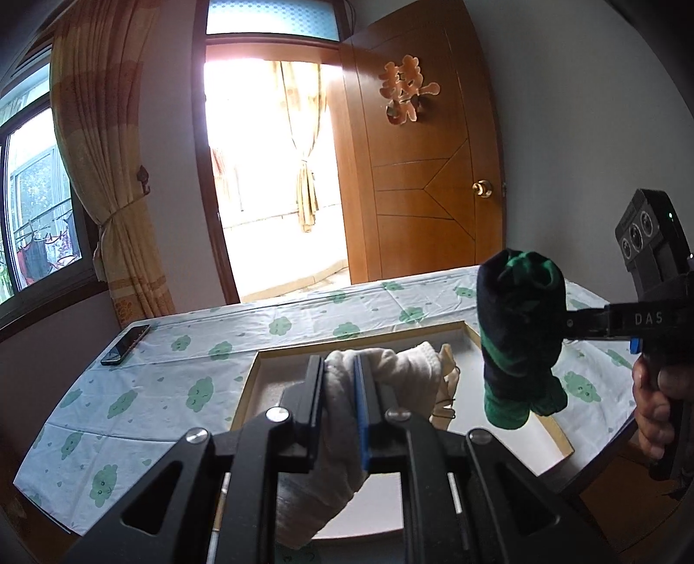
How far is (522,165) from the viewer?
0.669 meters

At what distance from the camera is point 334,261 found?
3.365 m

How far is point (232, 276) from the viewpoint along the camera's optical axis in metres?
1.154

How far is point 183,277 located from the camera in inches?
39.92

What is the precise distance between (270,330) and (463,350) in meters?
0.331

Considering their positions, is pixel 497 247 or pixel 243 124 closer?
pixel 497 247

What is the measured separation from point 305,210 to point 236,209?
0.779 metres

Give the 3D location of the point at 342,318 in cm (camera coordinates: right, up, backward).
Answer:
(0.3, -4.1, -48.9)

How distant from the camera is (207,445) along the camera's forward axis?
0.061 m

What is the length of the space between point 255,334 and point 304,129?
2887 mm

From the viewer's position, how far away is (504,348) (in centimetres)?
13.8

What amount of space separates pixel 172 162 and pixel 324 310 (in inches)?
36.99

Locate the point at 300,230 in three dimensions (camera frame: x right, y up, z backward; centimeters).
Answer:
(-45.9, 76.8, -300.0)

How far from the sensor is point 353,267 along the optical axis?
1.706 meters

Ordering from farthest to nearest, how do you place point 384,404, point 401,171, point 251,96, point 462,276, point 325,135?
1. point 325,135
2. point 251,96
3. point 401,171
4. point 462,276
5. point 384,404

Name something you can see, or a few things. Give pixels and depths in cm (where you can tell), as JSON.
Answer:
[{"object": "cloud-print cover", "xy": [174, 390], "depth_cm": 32.5}, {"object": "white cloth garment", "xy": [391, 368], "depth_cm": 12.3}, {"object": "drawer", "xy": [260, 360], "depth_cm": 35.9}, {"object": "open wooden door", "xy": [425, 173], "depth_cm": 97.5}, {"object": "thin dark cord", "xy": [454, 400]}, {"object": "phone", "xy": [126, 345], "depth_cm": 45.8}]

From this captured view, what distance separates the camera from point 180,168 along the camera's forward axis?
0.865m

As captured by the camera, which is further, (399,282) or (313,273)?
(313,273)
